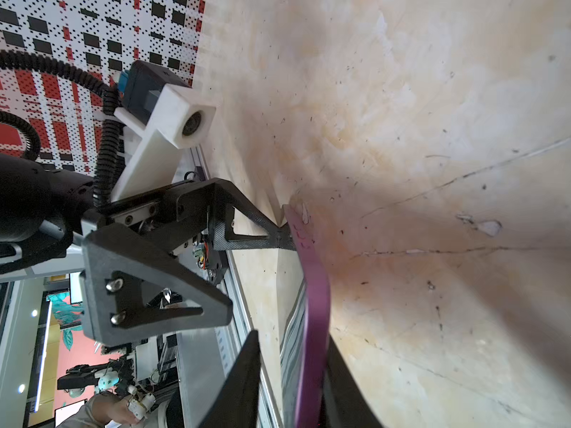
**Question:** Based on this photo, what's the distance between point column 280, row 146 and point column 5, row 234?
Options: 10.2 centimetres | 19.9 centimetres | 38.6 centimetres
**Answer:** 19.9 centimetres

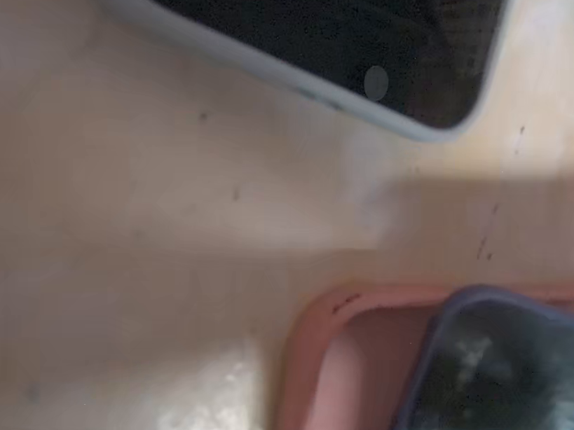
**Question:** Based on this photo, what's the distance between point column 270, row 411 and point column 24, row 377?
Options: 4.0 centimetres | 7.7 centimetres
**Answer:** 4.0 centimetres

